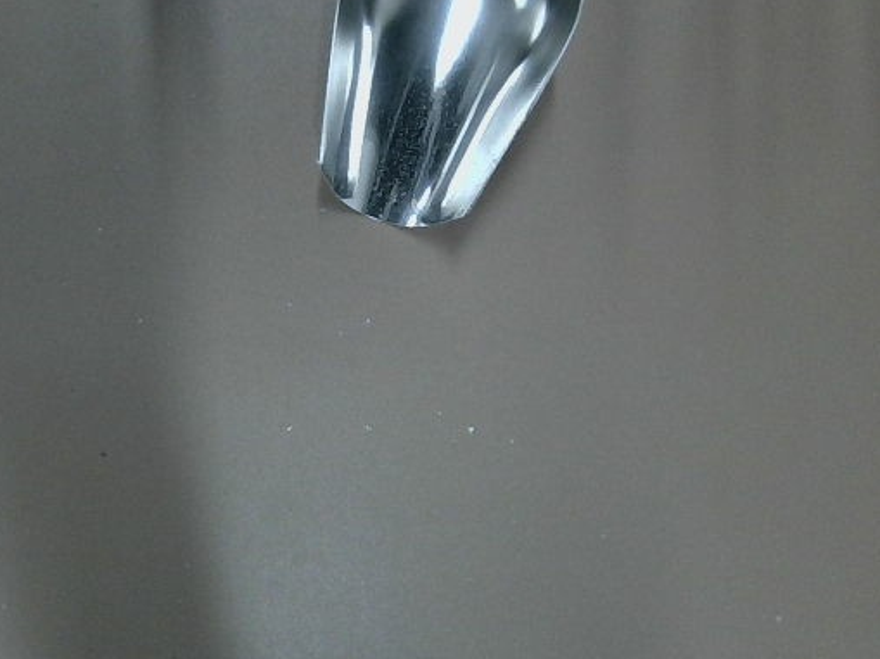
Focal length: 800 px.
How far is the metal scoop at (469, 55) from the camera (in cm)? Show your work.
Actual size ~ 9.6 cm
Edges: (330, 38), (557, 66)
Size in pixels = sqrt((557 - 330)**2 + (66 - 38)**2) = 229 px
Distance from the camera = focal length * actual size / size in pixels = 800 * 9.6 / 229 = 33.5 cm
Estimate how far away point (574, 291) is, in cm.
36.7
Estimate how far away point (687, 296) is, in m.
0.37
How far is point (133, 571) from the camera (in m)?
0.36
